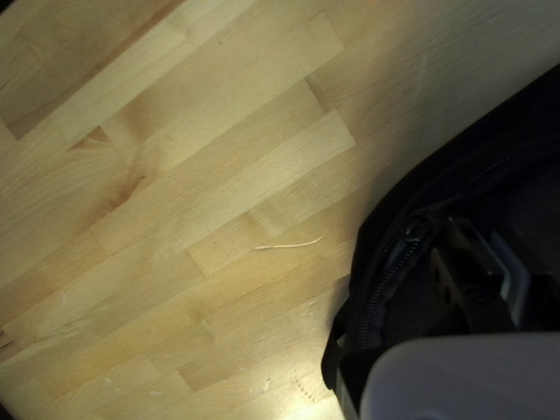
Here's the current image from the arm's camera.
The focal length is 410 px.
Compute the norm of the vector from point (413, 398) to point (258, 396). Give it in metres. -> 0.316m
Taking depth into account, what's the distance between point (301, 189) and point (489, 389)? Give it in metres. -> 0.236m
Report the point-to-point distance between point (230, 249) and point (309, 226). Give it in metres. -> 0.066m
